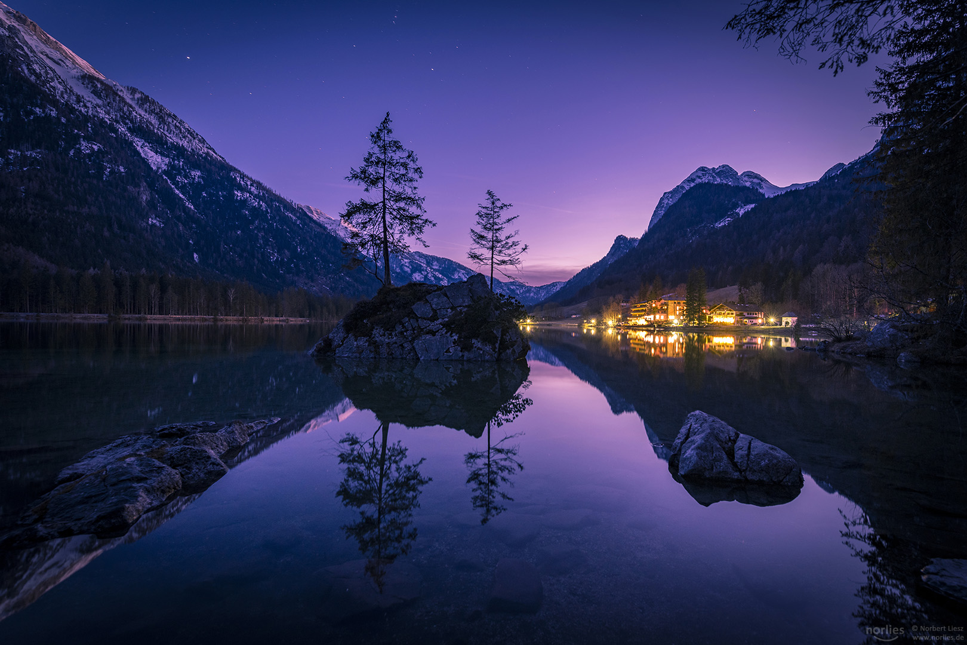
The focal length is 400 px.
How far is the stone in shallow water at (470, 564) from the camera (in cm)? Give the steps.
Opposite edges: (453, 565), (484, 565)
Physical span ≈ 35.6 cm
Span in the image = 484 - 453 = 31 px
Depth = focal length × physical span / span in the image = 400 × 35.6 / 31 = 459.4 cm
